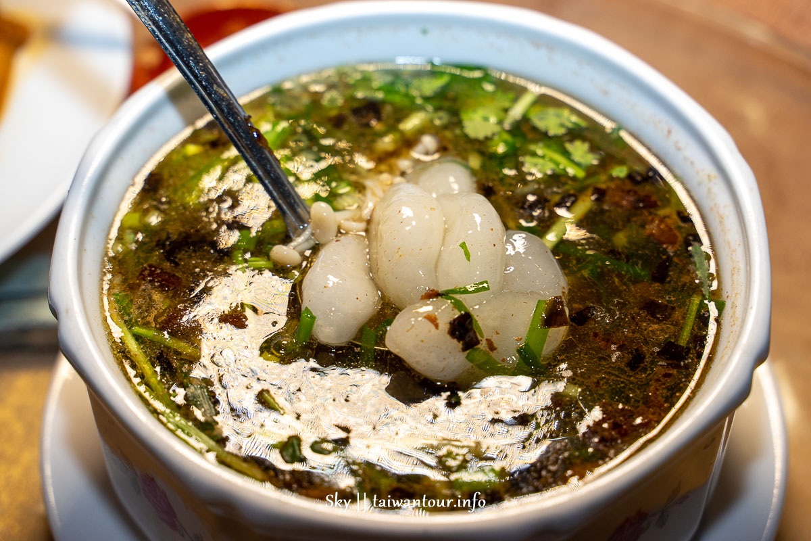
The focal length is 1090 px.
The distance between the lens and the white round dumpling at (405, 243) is 0.308m.
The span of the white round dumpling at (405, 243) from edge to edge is 0.020m.
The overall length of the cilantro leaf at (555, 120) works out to 0.020m.
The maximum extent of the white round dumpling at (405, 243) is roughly 0.035m.
